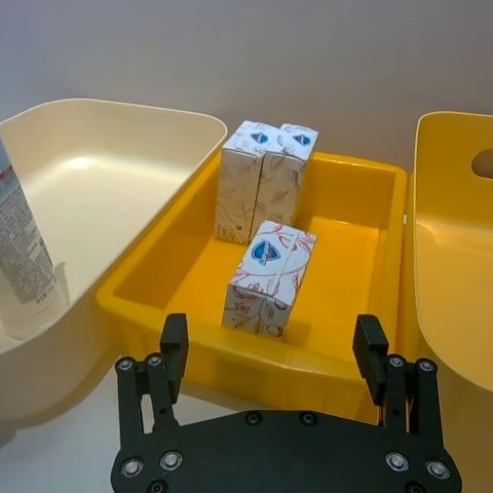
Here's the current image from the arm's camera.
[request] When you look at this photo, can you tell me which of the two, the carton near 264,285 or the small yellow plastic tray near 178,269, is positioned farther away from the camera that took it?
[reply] The small yellow plastic tray
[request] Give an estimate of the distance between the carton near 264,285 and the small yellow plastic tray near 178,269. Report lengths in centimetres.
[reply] Approx. 14.7 cm
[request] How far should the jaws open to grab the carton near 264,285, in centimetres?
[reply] Approx. 3.4 cm
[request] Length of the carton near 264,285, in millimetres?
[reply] Approx. 67 mm
